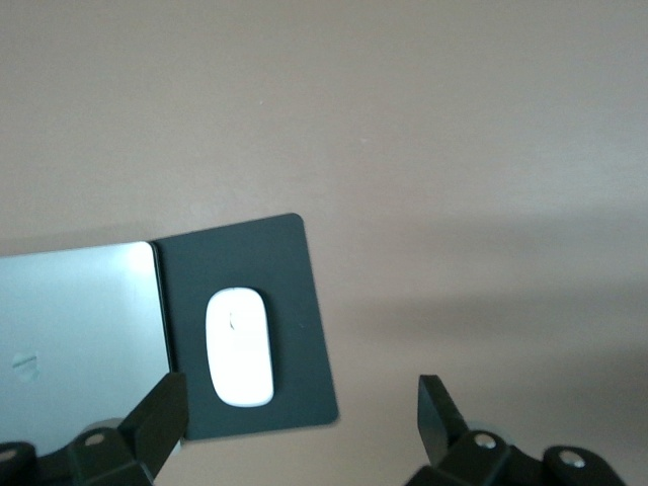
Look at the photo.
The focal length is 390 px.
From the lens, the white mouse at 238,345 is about 0.37 meters away.
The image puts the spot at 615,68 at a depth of 0.34 meters.
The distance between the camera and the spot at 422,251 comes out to 0.36 meters.
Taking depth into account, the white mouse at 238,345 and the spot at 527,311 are 0.27 meters apart.
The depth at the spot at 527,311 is 0.35 meters.
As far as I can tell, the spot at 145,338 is 0.38 meters from the camera.
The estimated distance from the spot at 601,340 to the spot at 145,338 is 0.43 meters.
